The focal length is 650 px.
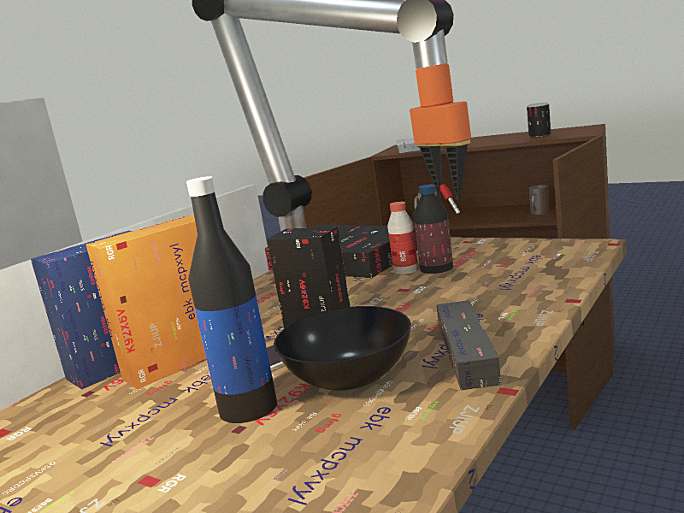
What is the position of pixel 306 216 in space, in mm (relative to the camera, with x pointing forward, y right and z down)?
(2181, -119, -133)

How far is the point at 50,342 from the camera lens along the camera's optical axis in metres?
1.28

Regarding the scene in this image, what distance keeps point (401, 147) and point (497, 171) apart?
16.07 inches

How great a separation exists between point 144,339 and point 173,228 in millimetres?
166

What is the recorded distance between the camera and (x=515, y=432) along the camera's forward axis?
204.5 cm

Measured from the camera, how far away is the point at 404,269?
1.27 metres

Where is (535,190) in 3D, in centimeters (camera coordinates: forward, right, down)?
(231.0, 68.5, -23.5)

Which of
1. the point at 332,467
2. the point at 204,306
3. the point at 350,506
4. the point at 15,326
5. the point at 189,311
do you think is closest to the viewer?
the point at 350,506

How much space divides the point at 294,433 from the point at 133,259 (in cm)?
35.2

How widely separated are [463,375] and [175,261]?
452mm

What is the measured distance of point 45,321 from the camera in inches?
50.16

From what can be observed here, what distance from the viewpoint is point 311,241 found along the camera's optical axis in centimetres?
95.9

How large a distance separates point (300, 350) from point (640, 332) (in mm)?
2075

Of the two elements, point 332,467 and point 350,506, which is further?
point 332,467

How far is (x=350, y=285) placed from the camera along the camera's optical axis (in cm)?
125.8

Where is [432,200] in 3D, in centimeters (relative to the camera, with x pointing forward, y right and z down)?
(122.8, 17.0, -10.5)

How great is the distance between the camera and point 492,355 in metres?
0.80

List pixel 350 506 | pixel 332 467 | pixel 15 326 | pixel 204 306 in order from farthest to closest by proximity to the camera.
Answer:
1. pixel 15 326
2. pixel 204 306
3. pixel 332 467
4. pixel 350 506

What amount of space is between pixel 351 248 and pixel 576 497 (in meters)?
0.97

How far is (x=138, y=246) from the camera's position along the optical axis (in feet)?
3.05

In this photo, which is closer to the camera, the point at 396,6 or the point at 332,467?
the point at 332,467

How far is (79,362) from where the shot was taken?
3.197 feet
